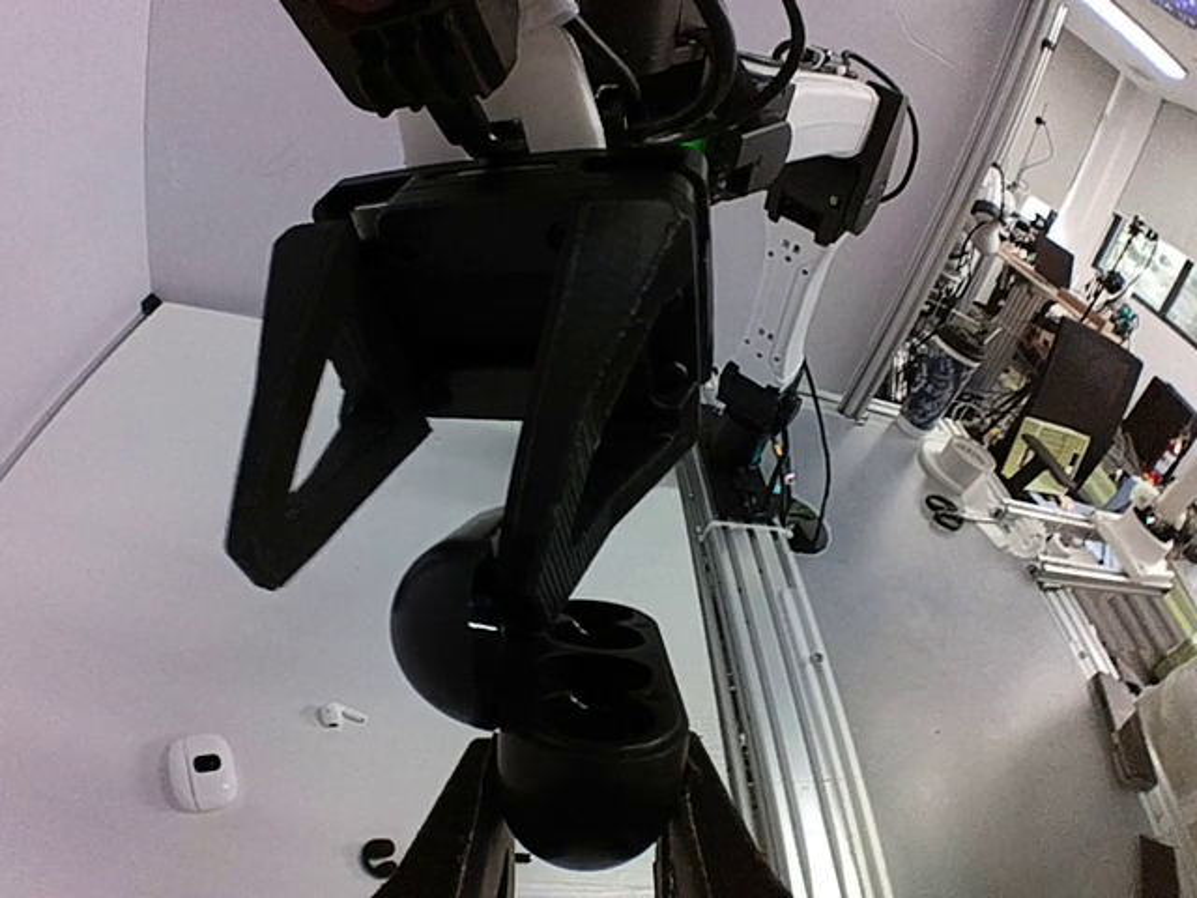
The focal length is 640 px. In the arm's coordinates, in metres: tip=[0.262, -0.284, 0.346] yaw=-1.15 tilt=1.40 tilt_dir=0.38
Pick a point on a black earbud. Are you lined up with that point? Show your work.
Black earbud: at (380, 850)
Where the gripper would land if lowered straight down: (578, 767)
Gap right in the picture ≈ -0.056 m
Gap up in the picture ≈ 0.075 m (measured in the arm's xy plane; from this camera angle, the point appears below the landing spot)
Picture right, in the arm's axes = (cos(yaw), sin(yaw)) = (cos(-1.15), sin(-1.15)) = (0.408, -0.913)
Picture up, in the arm's axes = (-sin(yaw), cos(yaw)) = (0.913, 0.408)
Move = gap right · picture right + gap up · picture up = -0.056 · (0.408, -0.913) + 0.075 · (0.913, 0.408) = (0.046, 0.082) m
Goal = tip + move = (0.262, -0.284) + (0.046, 0.082) = (0.308, -0.202) m
Distance to move = √(0.046² + 0.082²) = 0.094 m
Lined up (within 0.02 m)? 0.094 ≥ 0.02, so no
